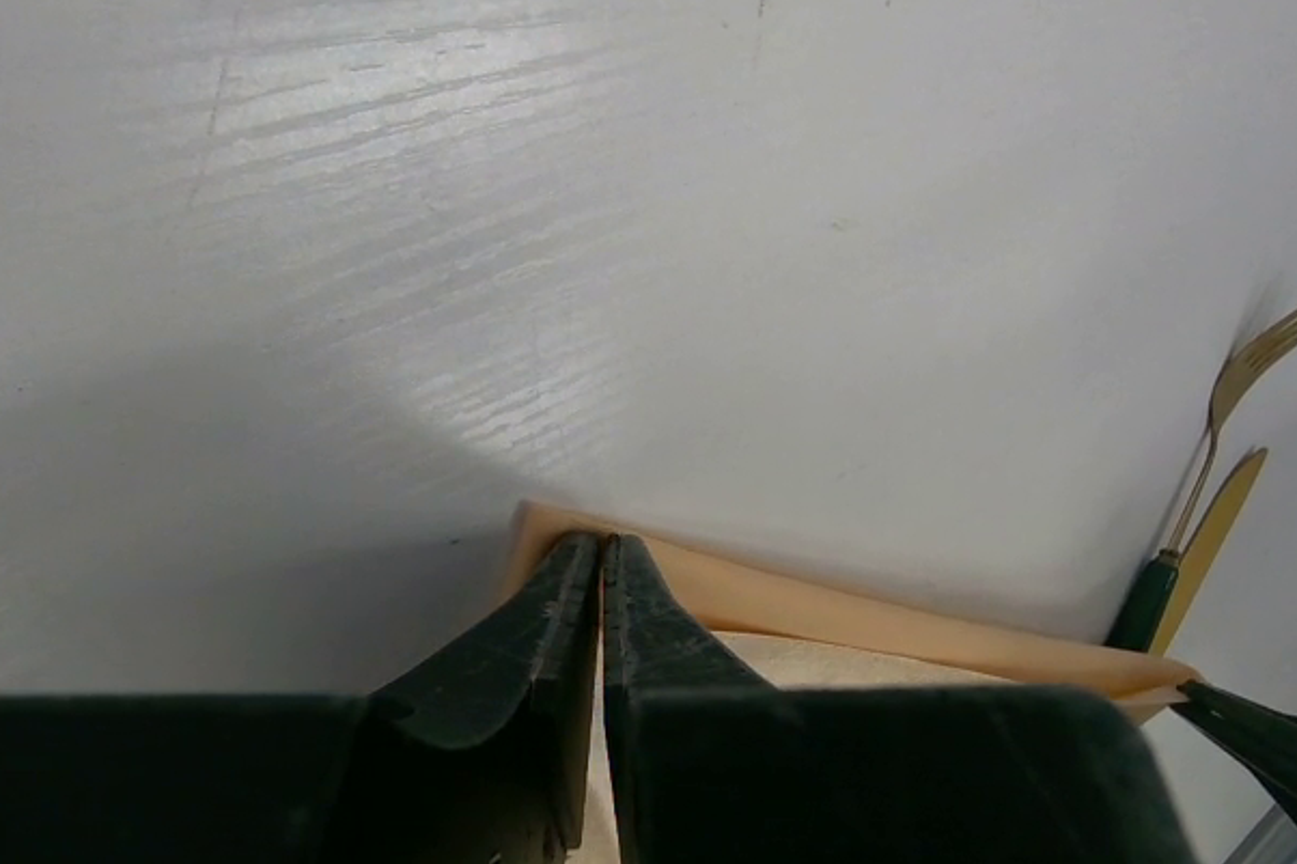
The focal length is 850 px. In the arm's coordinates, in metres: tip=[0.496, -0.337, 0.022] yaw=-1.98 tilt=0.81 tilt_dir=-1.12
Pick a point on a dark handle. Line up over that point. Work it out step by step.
Dark handle: at (1140, 612)
Going straight down, the gripper lands at: (587, 537)
Gap right in the image ~ 0.227 m
Gap up in the image ~ -0.086 m
Image right, in the arm's axes = (cos(yaw), sin(yaw)) = (cos(-1.98), sin(-1.98)) = (-0.398, -0.917)
Image up, in the arm's axes = (-sin(yaw), cos(yaw)) = (0.917, -0.398)
Move = gap right * image right + gap up * image up = 0.227 * (-0.398, -0.917) + (-0.086) * (0.917, -0.398) = (-0.169, -0.174) m
Goal = tip + move = (0.496, -0.337) + (-0.169, -0.174) = (0.327, -0.511) m
Length of the move = sqrt((-0.169)**2 + (-0.174)**2) = 0.243 m
Lined up to begin with (within 0.02 m)? 0.243 >= 0.02, so no
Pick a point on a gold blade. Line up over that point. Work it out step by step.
Gold blade: at (1226, 505)
Going straight down, the gripper lands at: (587, 537)
Gap right in the image ~ 0.284 m
Gap up in the image ~ -0.057 m, ignoring height (the point only appears above the landing spot because of the viewpoint)
Image right, in the arm's axes = (cos(yaw), sin(yaw)) = (cos(-1.98), sin(-1.98)) = (-0.398, -0.917)
Image up, in the arm's axes = (-sin(yaw), cos(yaw)) = (0.917, -0.398)
Move = gap right * image right + gap up * image up = 0.284 * (-0.398, -0.917) + (-0.057) * (0.917, -0.398) = (-0.165, -0.238) m
Goal = tip + move = (0.496, -0.337) + (-0.165, -0.238) = (0.331, -0.575) m
Length of the move = sqrt((-0.165)**2 + (-0.238)**2) = 0.290 m
Lined up to begin with (within 0.02 m)? 0.290 >= 0.02, so no
